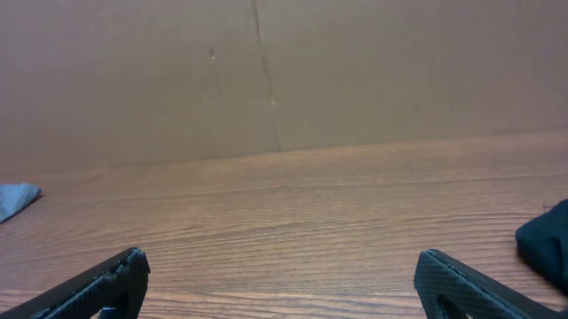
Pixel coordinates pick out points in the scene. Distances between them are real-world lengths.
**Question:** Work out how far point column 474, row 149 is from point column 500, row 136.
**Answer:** 83 mm

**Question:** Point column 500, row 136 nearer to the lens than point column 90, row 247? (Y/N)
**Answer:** N

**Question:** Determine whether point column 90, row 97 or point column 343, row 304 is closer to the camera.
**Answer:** point column 343, row 304

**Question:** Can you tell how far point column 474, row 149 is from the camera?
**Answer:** 523 mm

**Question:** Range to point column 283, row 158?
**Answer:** 622 mm

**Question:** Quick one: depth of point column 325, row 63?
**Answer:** 555 mm

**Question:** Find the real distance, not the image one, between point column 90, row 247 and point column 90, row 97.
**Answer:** 376 mm

